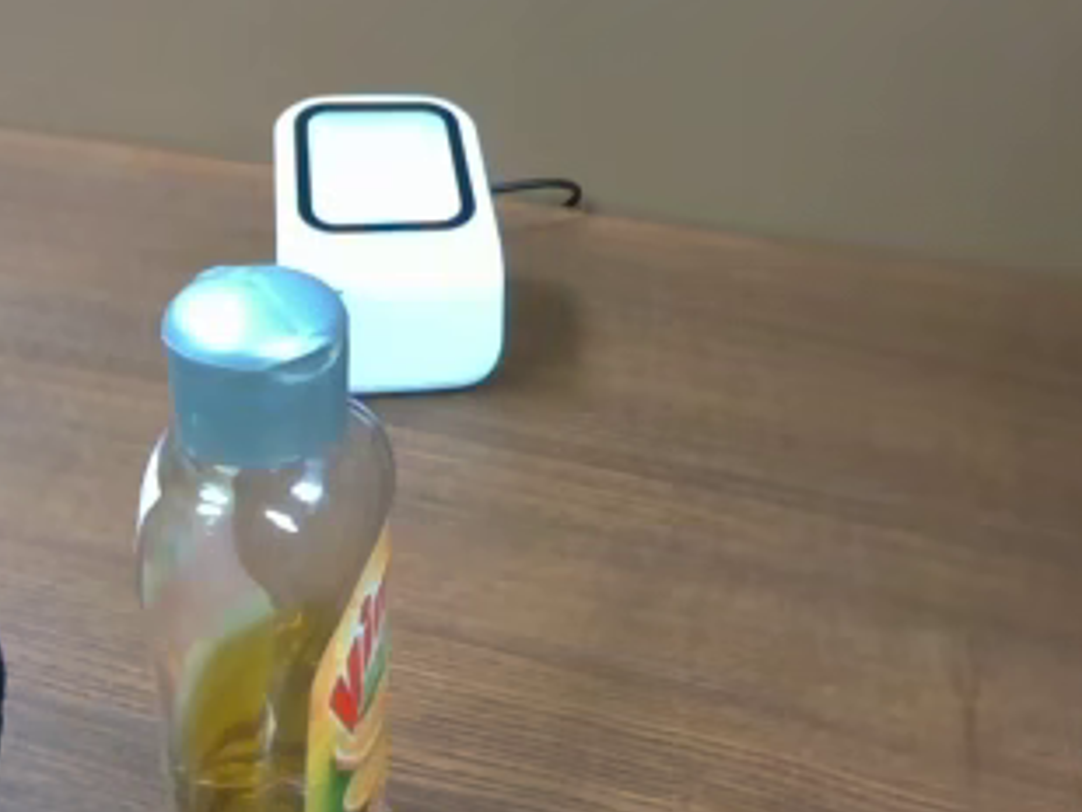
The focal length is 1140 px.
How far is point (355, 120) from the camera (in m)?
0.504
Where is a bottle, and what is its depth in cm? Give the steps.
Pixel: (274, 470)
Edge pixels: (141, 580), (383, 576)
Apparent span = √((383 − 141)² + (580 − 576)²) = 242 px
Real span ≈ 4.3 cm
Distance from the camera = focal length × real span ÷ apparent span = 1140 × 4.3 ÷ 242 = 20.3 cm
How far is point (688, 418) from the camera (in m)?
0.463
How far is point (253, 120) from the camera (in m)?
0.673
